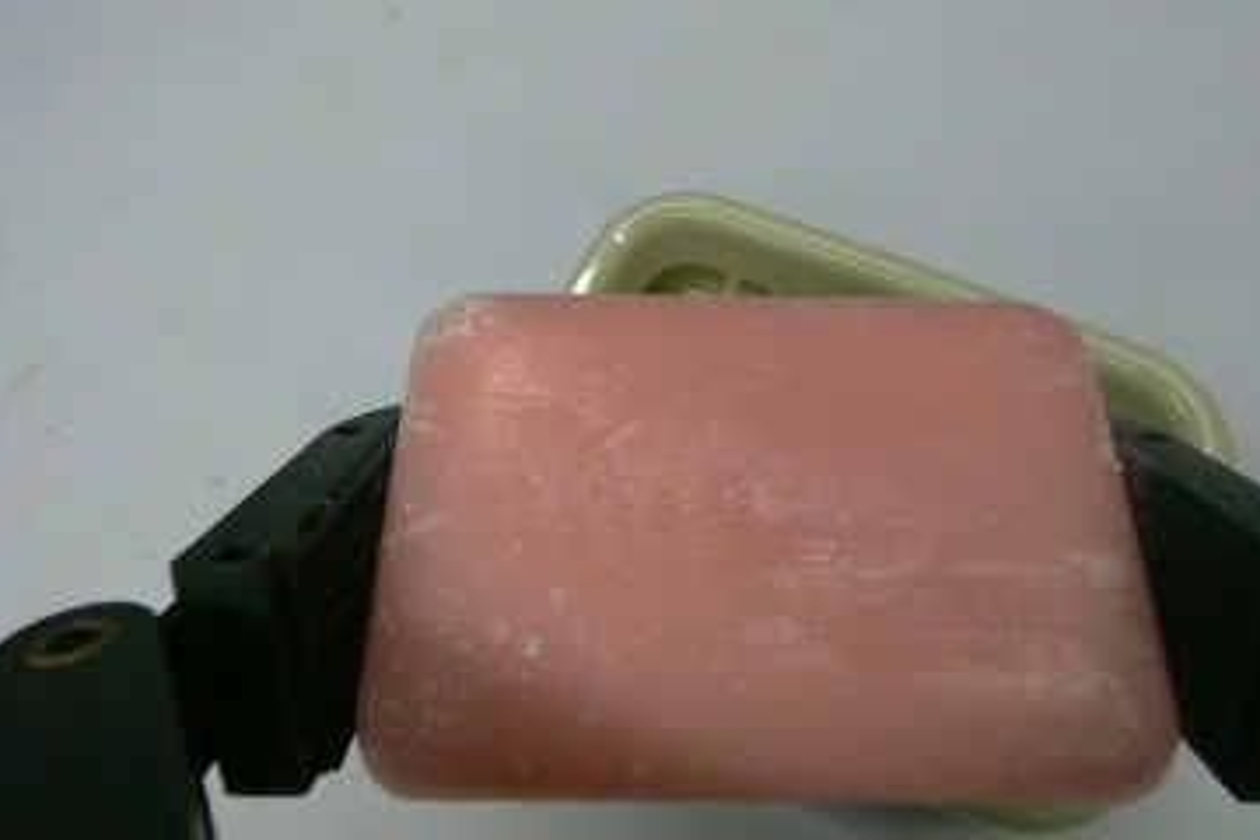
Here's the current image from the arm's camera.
| the pink soap aperture needed (centimeters) | 4.7 |
| the pink soap range from camera (centimeters) | 6.8 |
| the pink soap tip-to-tip length (centimeters) | 7.1 |
